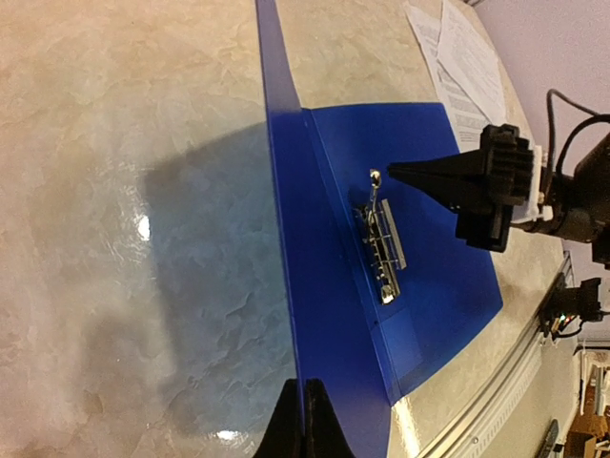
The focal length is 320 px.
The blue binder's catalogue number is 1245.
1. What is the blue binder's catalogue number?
1245
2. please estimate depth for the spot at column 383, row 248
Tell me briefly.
0.305 m or so.
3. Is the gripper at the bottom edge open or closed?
Closed, or nearly so.
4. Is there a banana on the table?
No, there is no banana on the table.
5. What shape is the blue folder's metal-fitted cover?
It is a flat, roughly rectangular panel.
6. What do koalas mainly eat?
Eucalyptus leaves.
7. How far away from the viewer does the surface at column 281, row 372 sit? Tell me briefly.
0.248 m or so.
